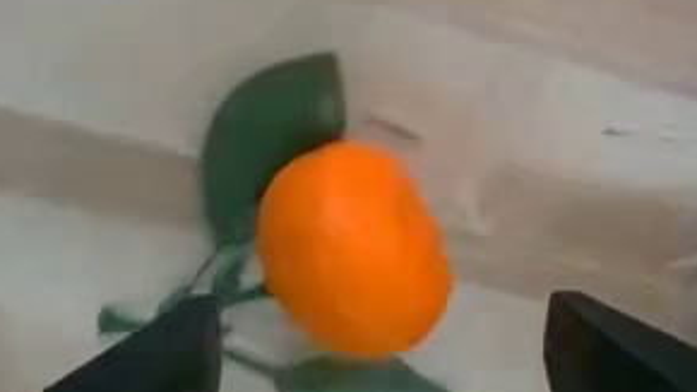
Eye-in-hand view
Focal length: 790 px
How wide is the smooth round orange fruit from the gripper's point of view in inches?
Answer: Something like 1.4 inches.
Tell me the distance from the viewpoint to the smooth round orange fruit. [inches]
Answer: Depth: 5.8 inches.
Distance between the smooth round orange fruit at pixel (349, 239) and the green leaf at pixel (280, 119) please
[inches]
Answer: roughly 1.6 inches
